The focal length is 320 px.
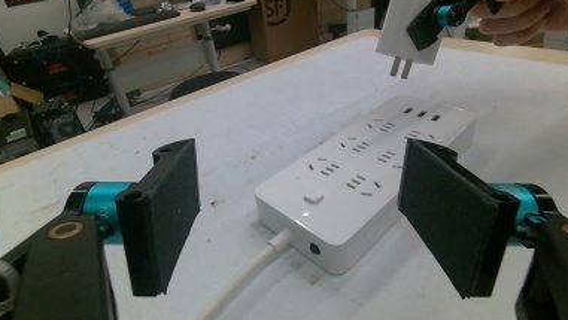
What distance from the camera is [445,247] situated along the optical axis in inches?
3.43

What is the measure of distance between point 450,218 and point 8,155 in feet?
5.29

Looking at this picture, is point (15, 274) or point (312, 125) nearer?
point (15, 274)

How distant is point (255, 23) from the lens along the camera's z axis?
265.8 cm

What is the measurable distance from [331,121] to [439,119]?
0.12m

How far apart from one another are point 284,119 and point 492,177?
22.8 cm

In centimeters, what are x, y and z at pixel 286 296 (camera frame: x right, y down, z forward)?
(0.2, 8.7, 20.5)

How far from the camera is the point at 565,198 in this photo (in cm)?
25.0

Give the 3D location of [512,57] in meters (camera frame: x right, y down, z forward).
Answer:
(0.345, -0.156, 0.499)

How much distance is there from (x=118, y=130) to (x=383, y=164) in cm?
36.3

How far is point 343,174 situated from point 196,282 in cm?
13.4

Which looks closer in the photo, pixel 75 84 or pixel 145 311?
pixel 145 311

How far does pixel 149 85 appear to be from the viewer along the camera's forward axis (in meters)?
1.91

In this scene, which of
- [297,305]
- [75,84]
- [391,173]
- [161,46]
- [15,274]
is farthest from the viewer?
[75,84]

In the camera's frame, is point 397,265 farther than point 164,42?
No

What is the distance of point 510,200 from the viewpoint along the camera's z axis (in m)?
0.07

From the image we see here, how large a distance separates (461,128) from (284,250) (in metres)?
0.19

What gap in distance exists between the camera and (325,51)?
0.63 metres

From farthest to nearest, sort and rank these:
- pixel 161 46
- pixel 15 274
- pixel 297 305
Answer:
pixel 161 46 → pixel 297 305 → pixel 15 274

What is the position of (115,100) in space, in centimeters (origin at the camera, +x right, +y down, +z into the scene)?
(-122.5, -43.4, 228.1)

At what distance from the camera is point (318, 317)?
0.629 feet

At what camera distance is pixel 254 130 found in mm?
395

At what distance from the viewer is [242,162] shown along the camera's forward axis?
1.106ft
